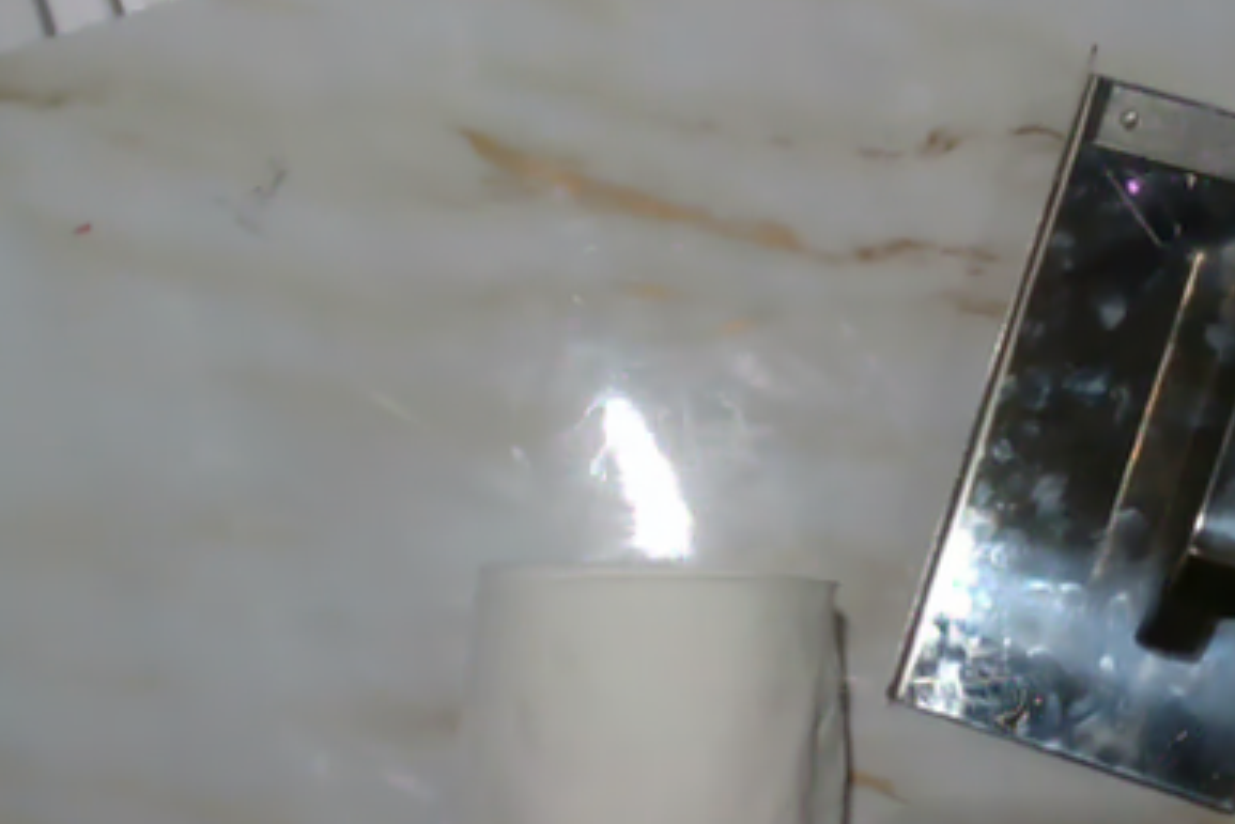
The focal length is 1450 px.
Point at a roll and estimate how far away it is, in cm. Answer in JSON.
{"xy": [649, 803], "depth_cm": 30.1}
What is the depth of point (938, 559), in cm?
39.0
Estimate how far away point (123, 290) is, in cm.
39.3
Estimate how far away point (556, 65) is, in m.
0.400
